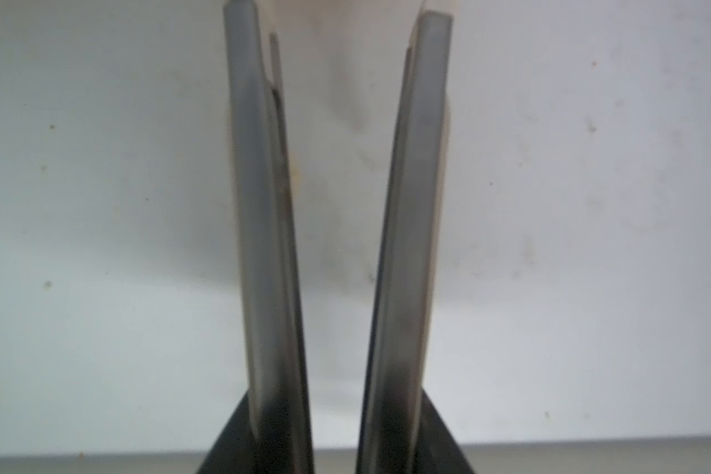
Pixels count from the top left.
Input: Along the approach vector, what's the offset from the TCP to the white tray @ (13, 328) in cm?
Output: Roughly 3.4 cm
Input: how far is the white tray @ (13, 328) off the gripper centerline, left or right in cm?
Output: Left 11.1 cm
